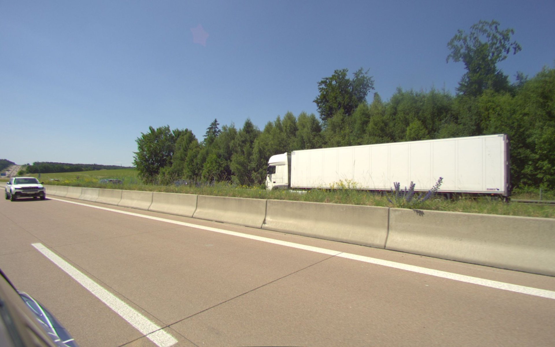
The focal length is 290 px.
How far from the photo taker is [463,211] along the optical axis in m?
5.24

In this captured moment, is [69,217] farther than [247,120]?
No

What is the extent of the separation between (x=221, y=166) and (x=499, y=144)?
50.7 meters

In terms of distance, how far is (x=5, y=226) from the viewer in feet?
29.7

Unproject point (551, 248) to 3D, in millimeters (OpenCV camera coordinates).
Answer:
(4191, 1110, 4351)

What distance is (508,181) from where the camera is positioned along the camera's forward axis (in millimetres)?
13960

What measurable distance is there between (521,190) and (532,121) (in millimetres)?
22031

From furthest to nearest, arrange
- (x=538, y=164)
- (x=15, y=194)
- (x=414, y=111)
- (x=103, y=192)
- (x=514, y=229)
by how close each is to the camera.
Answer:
(x=414, y=111), (x=15, y=194), (x=103, y=192), (x=538, y=164), (x=514, y=229)

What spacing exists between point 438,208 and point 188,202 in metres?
8.37

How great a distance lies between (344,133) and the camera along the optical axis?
40.2 metres

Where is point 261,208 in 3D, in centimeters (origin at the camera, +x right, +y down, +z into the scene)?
(-34, 103, 839)

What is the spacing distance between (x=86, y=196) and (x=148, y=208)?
9.09 metres

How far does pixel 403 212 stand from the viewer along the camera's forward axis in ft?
19.0

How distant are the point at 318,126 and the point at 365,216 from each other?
1608 inches

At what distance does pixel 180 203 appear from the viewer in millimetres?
11247

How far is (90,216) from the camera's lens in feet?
37.4

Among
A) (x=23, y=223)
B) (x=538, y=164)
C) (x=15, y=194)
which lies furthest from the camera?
(x=15, y=194)

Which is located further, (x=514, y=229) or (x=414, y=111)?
(x=414, y=111)

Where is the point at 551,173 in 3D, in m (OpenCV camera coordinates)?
(12.52, 0.03, 12.96)

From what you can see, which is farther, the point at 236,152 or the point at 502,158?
the point at 236,152

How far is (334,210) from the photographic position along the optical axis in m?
6.80

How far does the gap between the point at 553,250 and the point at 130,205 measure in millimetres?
14805

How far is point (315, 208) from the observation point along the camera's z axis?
7.12m
